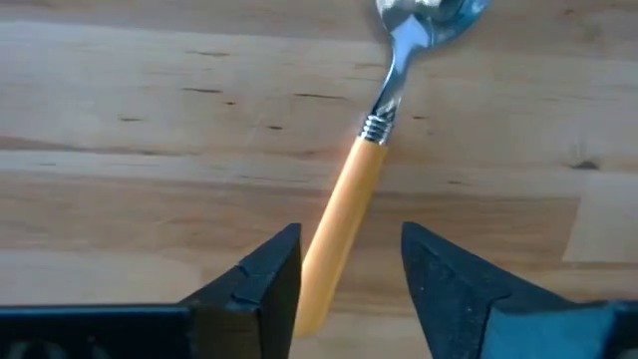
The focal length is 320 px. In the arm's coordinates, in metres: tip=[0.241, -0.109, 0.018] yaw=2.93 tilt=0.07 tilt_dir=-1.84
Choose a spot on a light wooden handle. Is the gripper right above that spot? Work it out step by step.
Light wooden handle: at (326, 255)
Spot straight below the gripper: (351, 209)
Offset right in the image ≈ -0.010 m
Offset up in the image ≈ -0.019 m
Image right, in the arm's axes = (cos(yaw), sin(yaw)) = (cos(2.93), sin(2.93)) = (-0.978, 0.210)
Image up, in the arm's axes = (-sin(yaw), cos(yaw)) = (-0.210, -0.978)
Move = offset right * image right + offset up * image up = -0.010 * (-0.978, 0.210) + (-0.019) * (-0.210, -0.978) = (0.014, 0.016) m
New position = tip + move = (0.241, -0.109) + (0.014, 0.016) = (0.255, -0.093) m
Distance to move = sqrt(0.014^2 + 0.016^2) = 0.021 m
Lined up (within 0.02 m)? 0.021 >= 0.02, so no
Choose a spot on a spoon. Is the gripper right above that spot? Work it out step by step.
Spoon: at (424, 23)
Spot straight below the gripper: (351, 209)
Offset right in the image ≈ 0.026 m
Offset up in the image ≈ 0.071 m
Image right, in the arm's axes = (cos(yaw), sin(yaw)) = (cos(2.93), sin(2.93)) = (-0.978, 0.210)
Image up, in the arm's axes = (-sin(yaw), cos(yaw)) = (-0.210, -0.978)
Move = offset right * image right + offset up * image up = 0.026 * (-0.978, 0.210) + 0.071 * (-0.210, -0.978) = (-0.040, -0.064) m
New position = tip + move = (0.241, -0.109) + (-0.040, -0.064) = (0.201, -0.173) m
Distance to move = sqrt((-0.040)^2 + (-0.064)^2) = 0.075 m
Lined up (within 0.02 m)? 0.075 >= 0.02, so no
